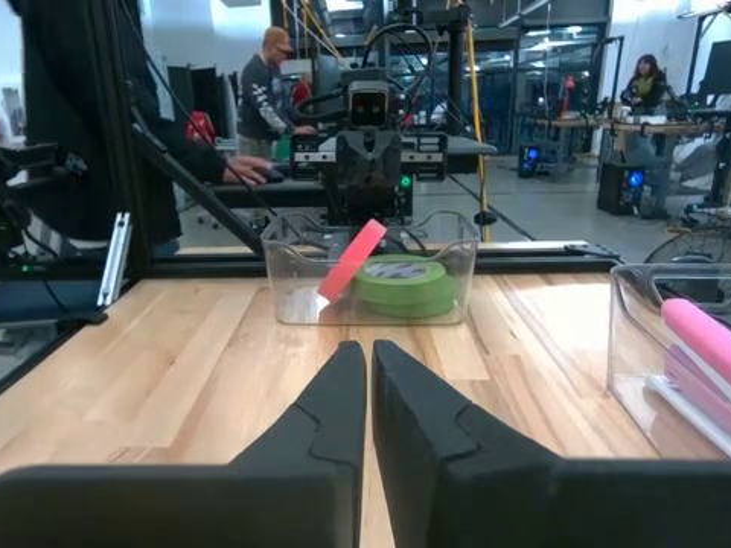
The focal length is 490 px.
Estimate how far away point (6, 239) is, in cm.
79.5
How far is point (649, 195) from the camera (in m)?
4.719
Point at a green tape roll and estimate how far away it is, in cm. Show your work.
Position in the image: (402, 280)
Endpoints: (354, 281), (453, 281)
Size in pixels = 453 - 354 = 99 px
Actual size ~ 11.6 cm
Depth = focal length * actual size / size in pixels = 490 * 11.6 / 99 = 57.4 cm
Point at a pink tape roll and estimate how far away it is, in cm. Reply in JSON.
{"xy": [358, 251], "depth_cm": 56.7}
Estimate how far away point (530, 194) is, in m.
5.689
